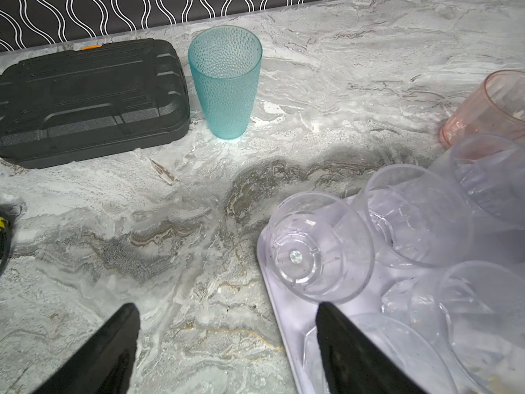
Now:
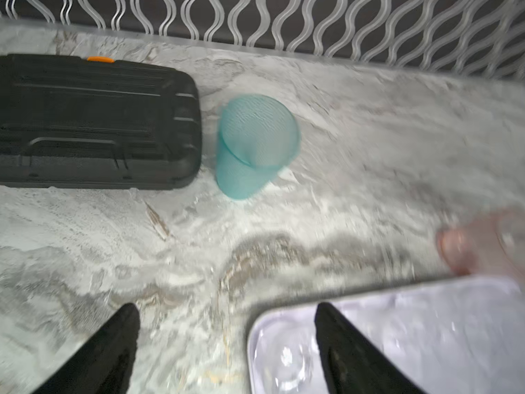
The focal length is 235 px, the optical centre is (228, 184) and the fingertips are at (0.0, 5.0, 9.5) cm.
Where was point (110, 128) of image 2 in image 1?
[105, 94]
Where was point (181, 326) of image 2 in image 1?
[196, 249]
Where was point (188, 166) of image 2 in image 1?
[176, 111]
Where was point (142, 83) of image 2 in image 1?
[126, 55]
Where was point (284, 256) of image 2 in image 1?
[282, 176]
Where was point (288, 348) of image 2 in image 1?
[297, 250]
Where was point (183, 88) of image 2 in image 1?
[162, 50]
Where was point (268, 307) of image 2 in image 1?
[272, 221]
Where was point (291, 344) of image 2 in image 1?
[300, 247]
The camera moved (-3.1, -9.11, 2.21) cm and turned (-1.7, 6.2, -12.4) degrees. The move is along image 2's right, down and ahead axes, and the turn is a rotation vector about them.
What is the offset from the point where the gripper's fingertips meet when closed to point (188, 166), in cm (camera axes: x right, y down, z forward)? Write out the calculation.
Same point in image 1: (176, 111)
Lens distortion: small
Corrected for the turn = (176, 111) rotated by (1.7, -6.2, 12.4) degrees = (167, 89)
Disparity in y = 89 - 166 = -77 px
Pixels from centre = 89 - 184 = -95 px
Depth = (focal length * move down - pixels from centre * move ahead) / disparity = (235 * (-9.11) - (-95) * 2.21) / (-77) = (-2140.85 - (-209.95)) / (-77) = -1930.9 / (-77) = 25.1 cm
Right of the camera = (x - centre x) * depth / focal length = (188 - 228) * 25.1 / 235 = -4.3 cm
Down from the camera = (y - centre y) * depth / focal length = (166 - 184) * 25.1 / 235 = -1.9 cm
From the fingertips = (right, down, depth) - fingertips = (-4.3, -1.9, 25.1) - (0.0, 5.0, 9.5) = (-4.3, -6.9, 15.6) cm
Is that point where the fingertips would close? no
